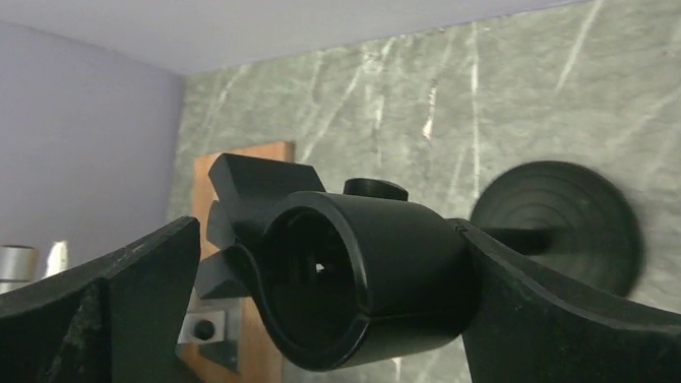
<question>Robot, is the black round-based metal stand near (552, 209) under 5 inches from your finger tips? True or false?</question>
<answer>false</answer>
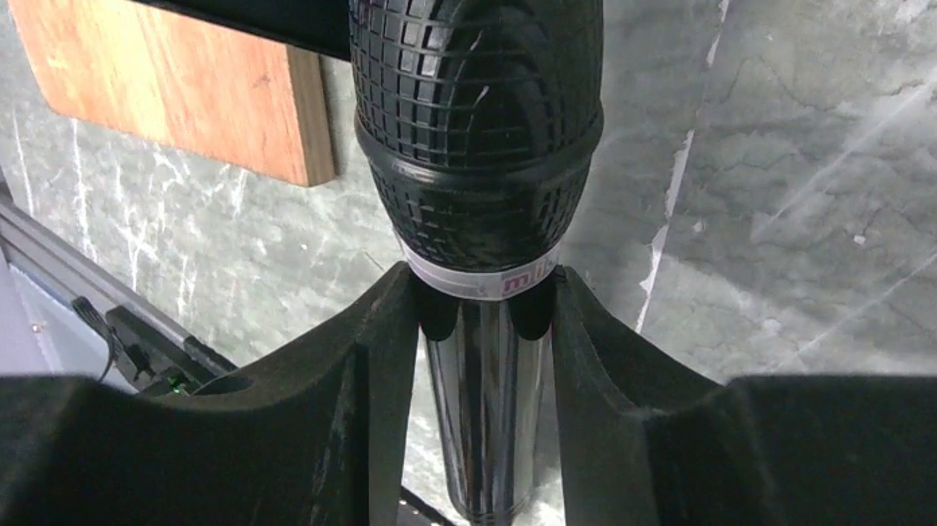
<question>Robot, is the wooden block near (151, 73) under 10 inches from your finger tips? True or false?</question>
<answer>true</answer>
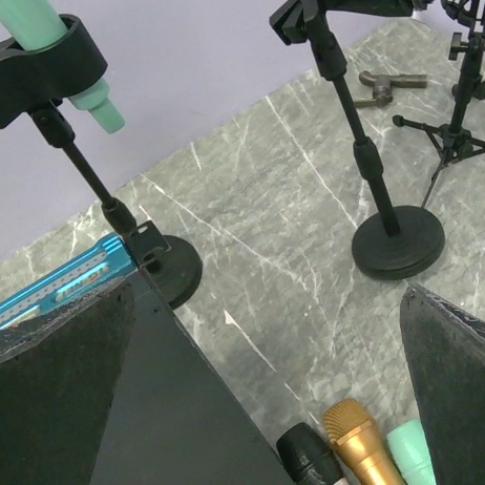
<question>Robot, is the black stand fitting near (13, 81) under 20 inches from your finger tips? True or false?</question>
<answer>true</answer>
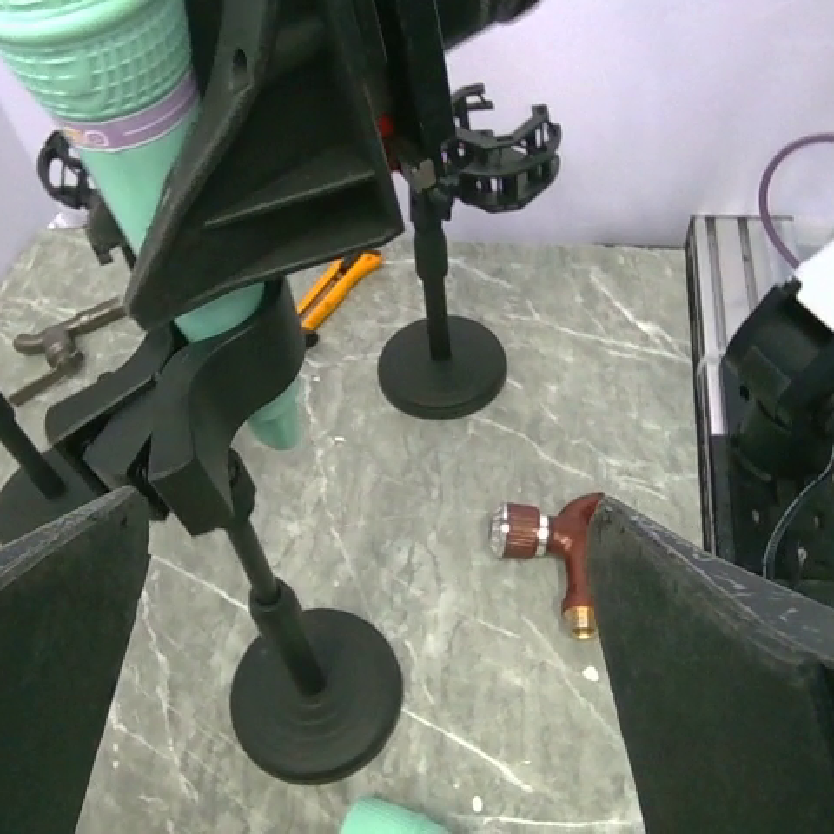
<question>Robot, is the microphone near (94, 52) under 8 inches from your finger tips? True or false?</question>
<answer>true</answer>
